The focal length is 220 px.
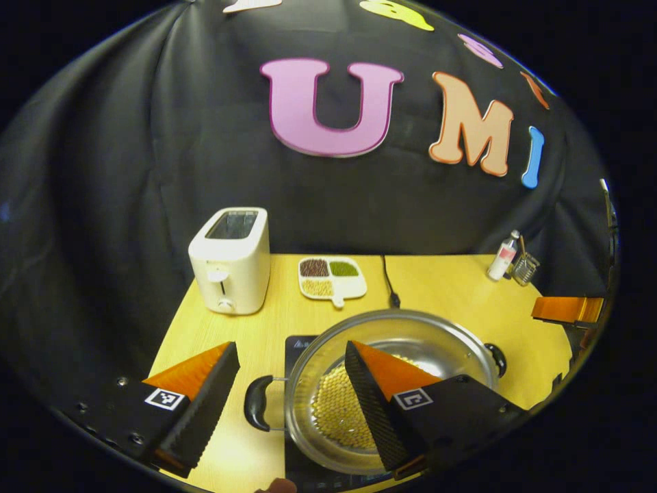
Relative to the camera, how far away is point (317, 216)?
0.54 meters

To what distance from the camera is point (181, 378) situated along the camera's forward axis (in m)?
0.07

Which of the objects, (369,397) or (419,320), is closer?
(369,397)

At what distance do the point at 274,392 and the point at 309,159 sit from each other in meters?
0.52

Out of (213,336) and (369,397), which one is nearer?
(369,397)

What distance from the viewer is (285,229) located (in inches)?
21.79

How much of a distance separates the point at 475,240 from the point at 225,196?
785 millimetres

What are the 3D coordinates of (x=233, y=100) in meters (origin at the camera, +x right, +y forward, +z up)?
(-0.198, 0.360, 0.388)

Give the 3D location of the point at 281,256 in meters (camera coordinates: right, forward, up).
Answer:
(-0.122, 0.562, -0.030)

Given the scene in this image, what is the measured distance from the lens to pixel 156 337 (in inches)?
20.63

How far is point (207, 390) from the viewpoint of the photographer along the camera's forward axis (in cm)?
6.7

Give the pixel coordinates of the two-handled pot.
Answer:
[402,357]

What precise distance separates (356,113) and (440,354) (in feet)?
1.78

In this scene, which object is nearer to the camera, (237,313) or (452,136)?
(237,313)

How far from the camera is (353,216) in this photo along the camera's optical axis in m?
0.55

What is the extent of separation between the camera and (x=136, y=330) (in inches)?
16.95

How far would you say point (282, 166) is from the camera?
1.535ft
